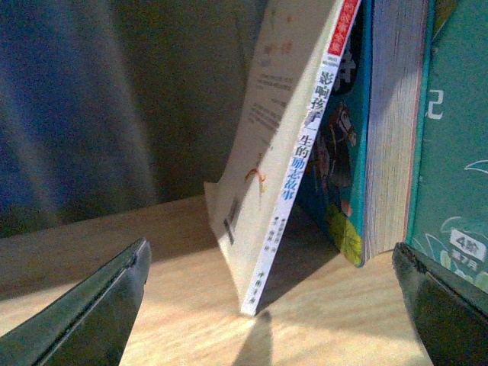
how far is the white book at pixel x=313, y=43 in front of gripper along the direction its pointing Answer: about 8.0 centimeters
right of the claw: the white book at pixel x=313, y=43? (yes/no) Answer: yes
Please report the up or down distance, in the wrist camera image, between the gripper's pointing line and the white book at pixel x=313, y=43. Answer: up: 5.7 centimeters
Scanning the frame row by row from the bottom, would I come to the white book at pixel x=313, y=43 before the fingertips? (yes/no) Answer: no
